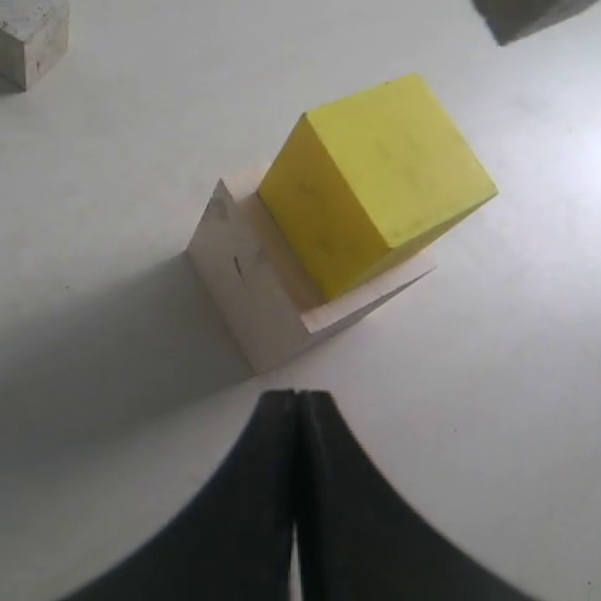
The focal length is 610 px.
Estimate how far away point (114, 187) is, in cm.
33.9
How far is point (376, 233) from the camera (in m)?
0.22
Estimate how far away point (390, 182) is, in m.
0.23
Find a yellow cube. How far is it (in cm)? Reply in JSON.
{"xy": [374, 174], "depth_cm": 22.5}
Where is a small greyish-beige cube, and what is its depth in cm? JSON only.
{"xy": [18, 38], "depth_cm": 30.9}
